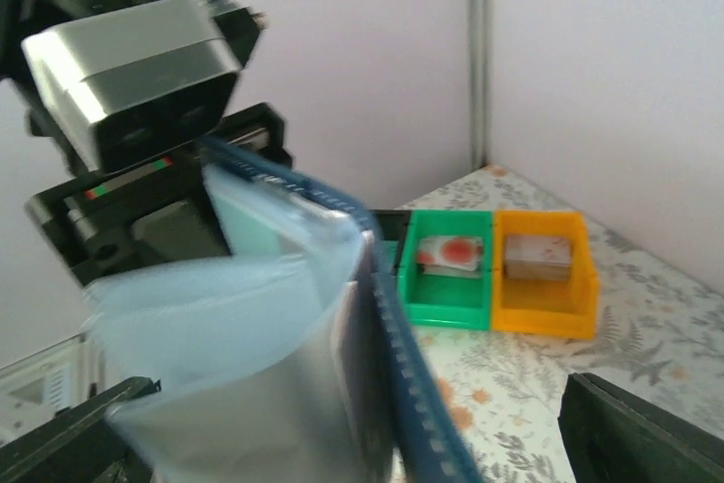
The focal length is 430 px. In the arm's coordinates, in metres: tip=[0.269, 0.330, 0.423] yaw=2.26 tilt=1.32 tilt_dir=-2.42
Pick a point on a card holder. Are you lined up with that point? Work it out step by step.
Card holder: pixel (412, 363)
Going straight down, the gripper lands at: (365, 399)
Offset right in the image ~ 0.011 m
Offset up in the image ~ -0.008 m (measured parallel to the ground, though from here the point appears above the landing spot)
Image right, in the arm's axes = (cos(yaw), sin(yaw)) = (cos(2.26), sin(2.26)) = (-0.636, 0.772)
Image up, in the arm's axes = (-sin(yaw), cos(yaw)) = (-0.772, -0.636)
Move = offset right * image right + offset up * image up = 0.011 * (-0.636, 0.772) + (-0.008) * (-0.772, -0.636) = (-0.001, 0.014) m
Target = tip + move = (0.269, 0.330) + (-0.001, 0.014) = (0.268, 0.344) m
Length of the move = sqrt((-0.001)**2 + 0.014**2) = 0.014 m
Lined up (within 0.02 m)? 0.014 < 0.02, so yes
